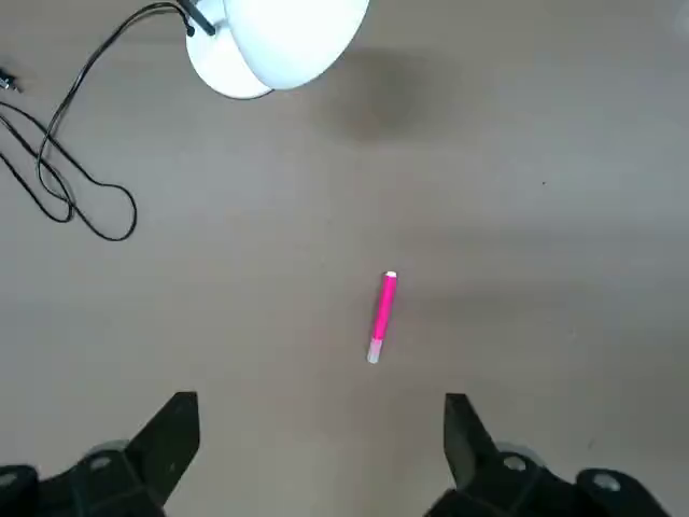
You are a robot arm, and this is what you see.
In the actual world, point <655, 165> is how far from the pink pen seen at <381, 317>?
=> 42.9 cm
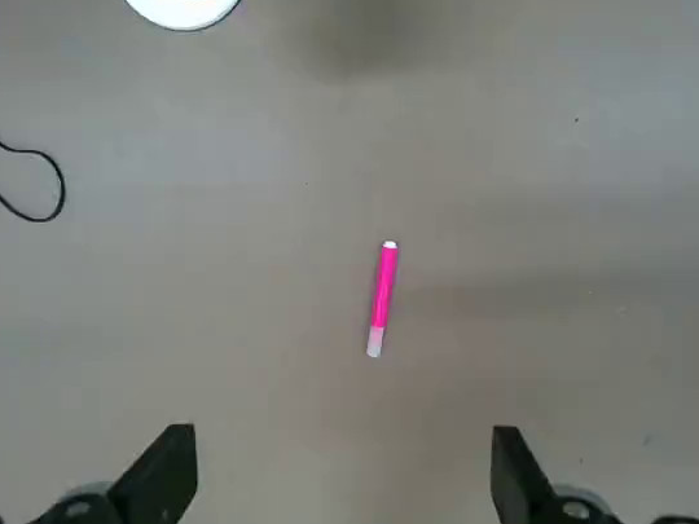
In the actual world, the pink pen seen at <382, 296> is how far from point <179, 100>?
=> 30.2 cm
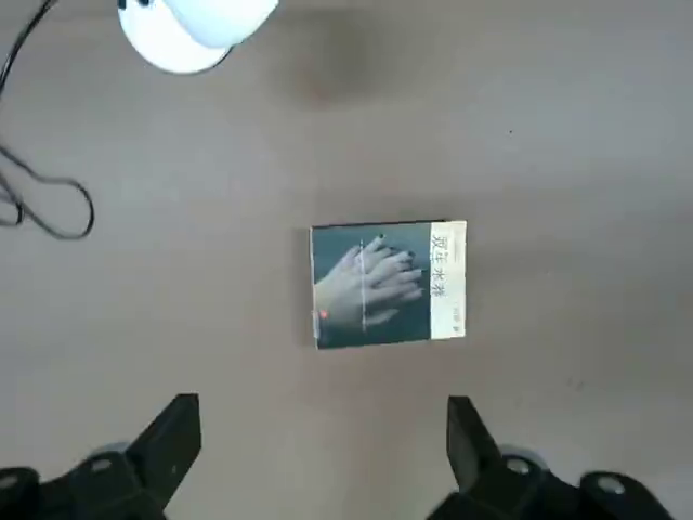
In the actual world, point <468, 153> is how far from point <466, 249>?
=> 13.1 cm
